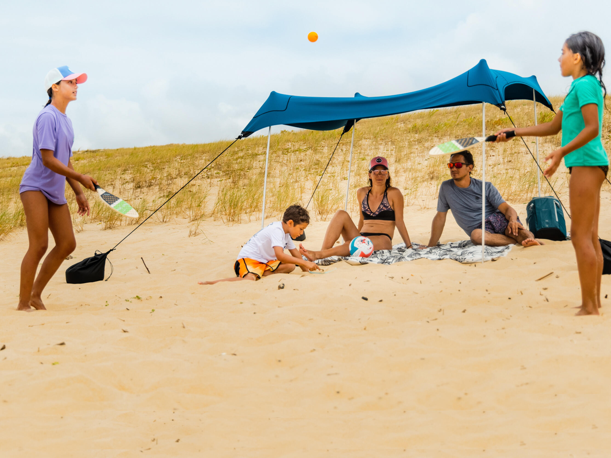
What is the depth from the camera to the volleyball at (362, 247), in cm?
618.8
